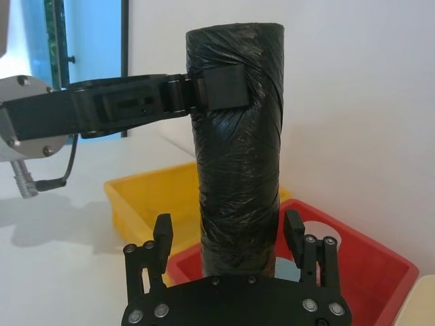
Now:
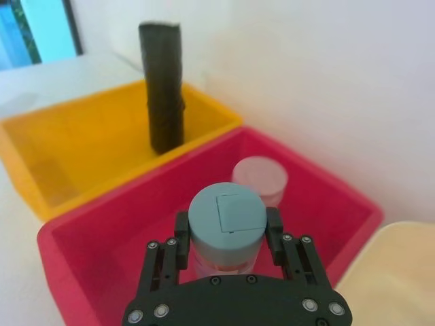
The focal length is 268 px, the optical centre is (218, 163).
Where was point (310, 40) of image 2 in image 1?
[344, 141]
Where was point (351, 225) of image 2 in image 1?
[392, 279]
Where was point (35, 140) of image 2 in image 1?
[125, 199]
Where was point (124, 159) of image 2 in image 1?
[190, 221]
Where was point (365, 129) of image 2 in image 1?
[389, 205]
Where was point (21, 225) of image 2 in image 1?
[116, 268]
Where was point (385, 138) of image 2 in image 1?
[406, 213]
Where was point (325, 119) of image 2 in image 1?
[357, 197]
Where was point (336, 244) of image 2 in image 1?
[379, 299]
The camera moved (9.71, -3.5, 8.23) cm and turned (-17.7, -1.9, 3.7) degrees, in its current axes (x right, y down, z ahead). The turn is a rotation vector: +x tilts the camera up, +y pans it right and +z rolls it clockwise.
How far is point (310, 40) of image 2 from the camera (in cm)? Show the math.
Match in image 1: (344, 141)
Lens distortion: small
Corrected for the turn = (344, 141) rotated by (17.7, 1.9, -3.7) degrees = (362, 42)
Disparity in x = 362 − 310 = 52 px
Pixels from centre = 362 − 218 = 144 px
Depth = (focal length × move right − pixels from centre × move ahead) / disparity = (268 × 9.71 − 144 × 8.23) / 52 = (2602.28 − 1185.12) / 52 = 1417.16 / 52 = 27.3 cm
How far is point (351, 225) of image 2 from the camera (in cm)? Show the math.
Match in image 1: (392, 279)
Lens distortion: small
Corrected for the turn = (392, 279) rotated by (17.7, 1.9, -3.7) degrees = (396, 180)
Disparity in x = 396 − 351 = 45 px
Pixels from centre = 396 − 218 = 178 px
Depth = (focal length × move right − pixels from centre × move ahead) / disparity = (268 × 9.71 − 178 × 8.23) / 45 = (2602.28 − 1464.94) / 45 = 1137.34 / 45 = 25.3 cm
